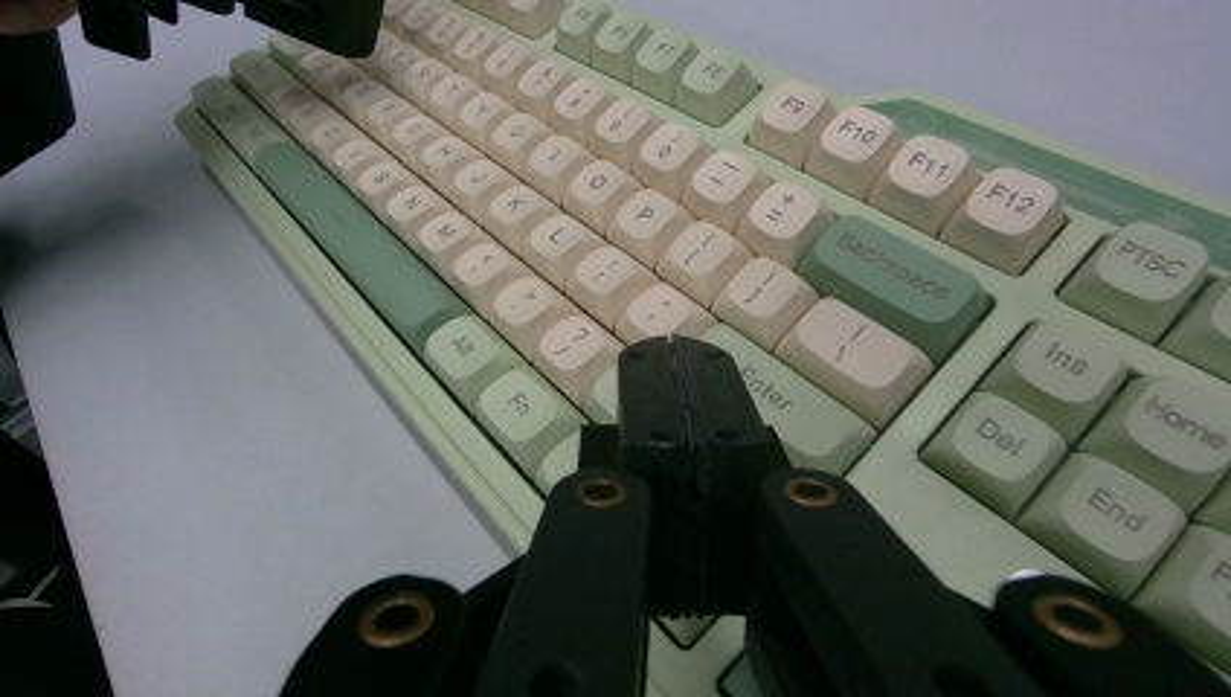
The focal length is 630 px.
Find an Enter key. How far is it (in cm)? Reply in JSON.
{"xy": [779, 399], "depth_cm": 12.7}
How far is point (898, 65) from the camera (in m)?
0.217
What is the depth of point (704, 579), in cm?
7.5
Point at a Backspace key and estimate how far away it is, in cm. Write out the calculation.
Location: (889, 286)
Endpoints: (821, 237), (969, 329)
Apparent size = √((969 - 821)² + (329 - 237)²) = 174 px
Physical size ≈ 3.5 cm
Distance from the camera = focal length × physical size / apparent size = 630 × 3.5 / 174 = 12.7 cm
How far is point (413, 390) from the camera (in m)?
0.156
